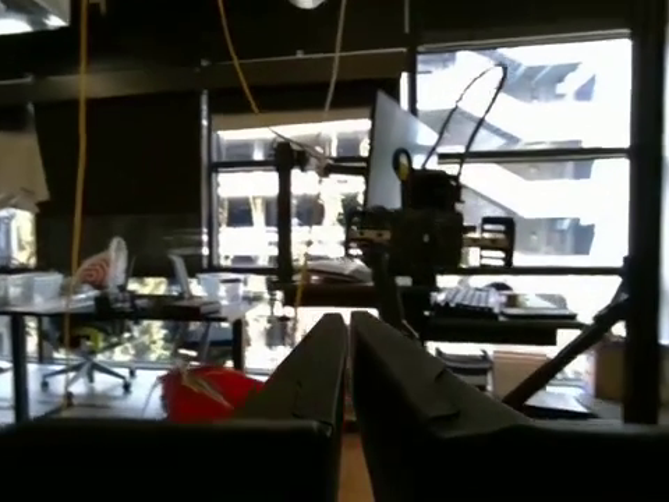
<question>Can you tell me whether the spot at pixel (429, 393) or the spot at pixel (541, 89) is closer to the camera?</question>
<answer>Should be the spot at pixel (429, 393).</answer>
<question>I want to know how far the spot at pixel (516, 172) is from the camera. Measure in m.</question>
<answer>About 3.11 m.</answer>
<question>Is it the spot at pixel (279, 292) or the spot at pixel (508, 112) that's farther from the camera?</question>
<answer>It would be the spot at pixel (508, 112).</answer>
